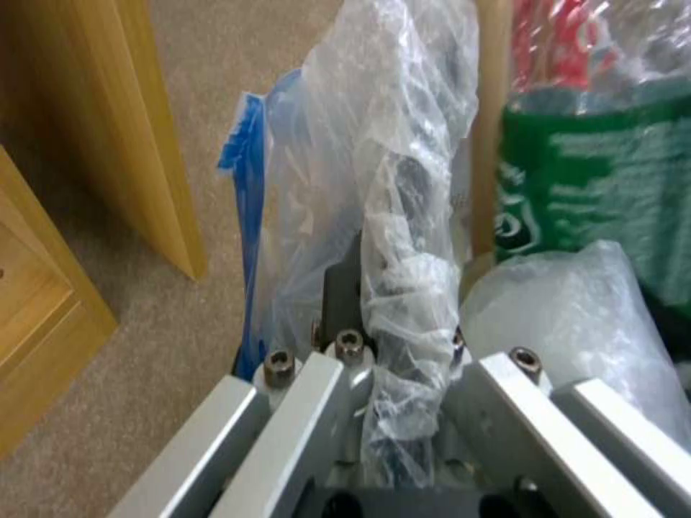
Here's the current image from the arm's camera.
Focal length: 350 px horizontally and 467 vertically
**Say the depth of pixel 489,445. I need it in inches.**
3.3 inches

**camera to pixel 178,260 distance pls
I need it in inches.**
19.1 inches

**Compute the depth of pixel 584,418 in camera coordinates. I need it in inches.**
3.0 inches

**From where this photo was taken, how far away is pixel 66,228, in inches?**
19.8 inches

**Could you estimate how far pixel 19,92 is from the camera, in inches?**
18.3 inches

**What depth would a depth sensor at the camera report for pixel 218,61, in inches?**
28.3 inches

